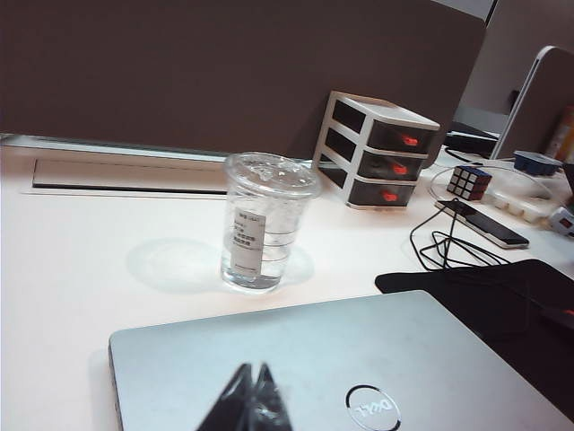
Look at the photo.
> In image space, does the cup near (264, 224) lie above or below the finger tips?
above
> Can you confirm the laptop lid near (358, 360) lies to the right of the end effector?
yes
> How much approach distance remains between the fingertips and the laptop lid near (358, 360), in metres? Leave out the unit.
0.167
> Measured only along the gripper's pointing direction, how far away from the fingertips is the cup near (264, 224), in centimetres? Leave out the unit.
25.1
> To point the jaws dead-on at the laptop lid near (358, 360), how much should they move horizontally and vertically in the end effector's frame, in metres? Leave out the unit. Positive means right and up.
0.059, -0.181
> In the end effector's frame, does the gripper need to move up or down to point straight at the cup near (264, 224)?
down
